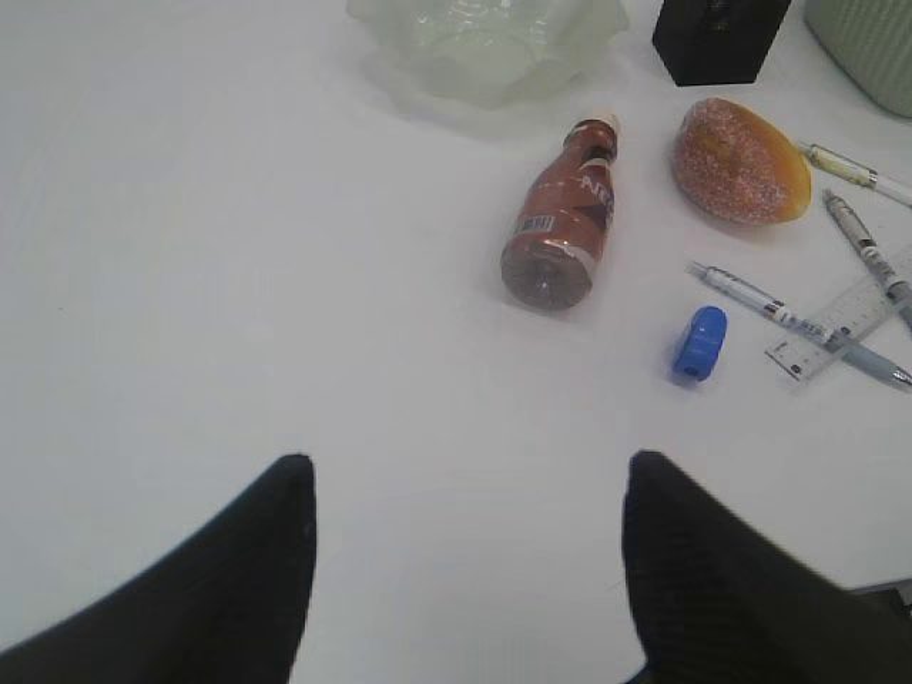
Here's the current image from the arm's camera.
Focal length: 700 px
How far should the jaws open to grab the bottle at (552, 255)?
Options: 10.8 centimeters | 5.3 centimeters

5.3 centimeters

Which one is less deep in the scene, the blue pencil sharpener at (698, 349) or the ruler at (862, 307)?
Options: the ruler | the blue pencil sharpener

the blue pencil sharpener

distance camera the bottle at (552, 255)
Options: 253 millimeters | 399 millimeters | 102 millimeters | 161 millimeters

399 millimeters

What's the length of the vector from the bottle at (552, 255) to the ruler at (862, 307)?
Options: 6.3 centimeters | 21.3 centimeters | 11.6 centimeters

21.3 centimeters

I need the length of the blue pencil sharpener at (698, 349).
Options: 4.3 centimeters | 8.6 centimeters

4.3 centimeters

